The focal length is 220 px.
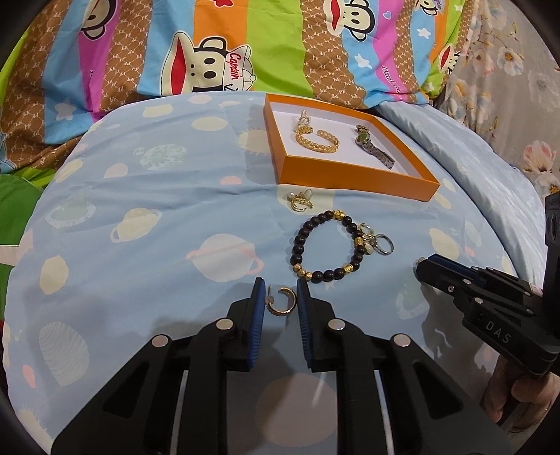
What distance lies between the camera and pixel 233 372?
0.313ft

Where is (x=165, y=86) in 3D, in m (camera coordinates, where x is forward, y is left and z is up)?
(0.343, 0.246, 0.305)

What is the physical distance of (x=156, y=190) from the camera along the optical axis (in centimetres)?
16.5

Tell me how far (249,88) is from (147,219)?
0.40 meters

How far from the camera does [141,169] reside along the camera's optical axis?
179 millimetres

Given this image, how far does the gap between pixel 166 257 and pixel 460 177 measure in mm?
490

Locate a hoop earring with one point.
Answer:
(282,301)

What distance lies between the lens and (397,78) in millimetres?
534

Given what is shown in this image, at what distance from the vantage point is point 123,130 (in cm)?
22.4

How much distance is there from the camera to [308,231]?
16.3cm

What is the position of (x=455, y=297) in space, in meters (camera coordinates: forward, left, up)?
(0.111, -0.128, -0.051)

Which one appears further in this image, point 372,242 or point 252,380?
point 372,242

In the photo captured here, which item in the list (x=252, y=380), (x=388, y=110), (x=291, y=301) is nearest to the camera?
(x=252, y=380)

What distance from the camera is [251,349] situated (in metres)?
0.07

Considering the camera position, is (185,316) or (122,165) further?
(122,165)

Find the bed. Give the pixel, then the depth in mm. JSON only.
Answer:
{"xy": [158, 217], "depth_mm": 149}

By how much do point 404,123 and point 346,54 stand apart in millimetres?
266

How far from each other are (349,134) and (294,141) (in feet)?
0.39

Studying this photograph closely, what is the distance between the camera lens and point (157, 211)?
0.499 feet
